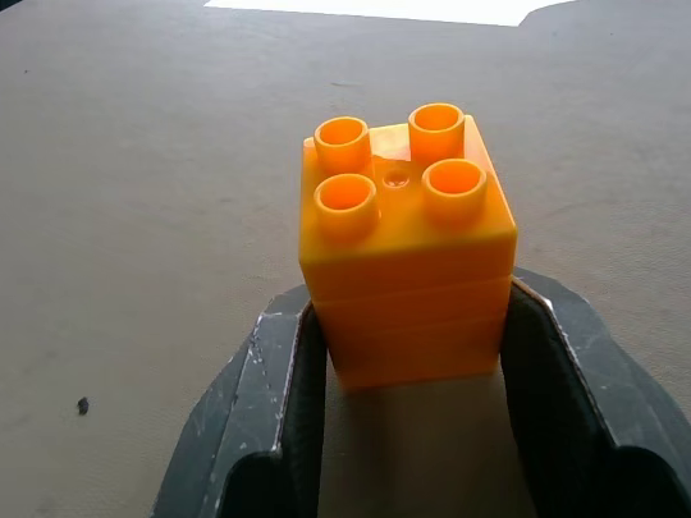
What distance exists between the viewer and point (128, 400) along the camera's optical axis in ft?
0.35

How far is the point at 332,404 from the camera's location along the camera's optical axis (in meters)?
0.10

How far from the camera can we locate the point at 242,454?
0.06 m

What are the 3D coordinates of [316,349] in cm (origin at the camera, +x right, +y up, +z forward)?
(-0.5, -1.6, 9.1)

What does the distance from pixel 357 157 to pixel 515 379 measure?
50 millimetres

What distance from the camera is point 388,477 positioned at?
87 mm

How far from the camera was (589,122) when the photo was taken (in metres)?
0.16

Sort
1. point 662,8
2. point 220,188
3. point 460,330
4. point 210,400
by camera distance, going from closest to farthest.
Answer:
1. point 210,400
2. point 460,330
3. point 220,188
4. point 662,8

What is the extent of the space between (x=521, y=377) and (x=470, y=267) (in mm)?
26

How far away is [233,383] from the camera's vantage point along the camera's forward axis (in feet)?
0.23

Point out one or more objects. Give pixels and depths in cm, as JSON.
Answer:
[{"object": "yellow cube", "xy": [406, 257], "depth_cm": 7.6}]

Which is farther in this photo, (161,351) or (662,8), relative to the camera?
(662,8)

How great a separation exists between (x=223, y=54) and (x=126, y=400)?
0.20 m

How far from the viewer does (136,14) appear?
32.5cm

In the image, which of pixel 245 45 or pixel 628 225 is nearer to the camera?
pixel 628 225

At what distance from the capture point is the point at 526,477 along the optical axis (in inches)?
3.17

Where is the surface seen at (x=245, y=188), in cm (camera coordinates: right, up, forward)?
(-3.1, 2.2, 15.7)
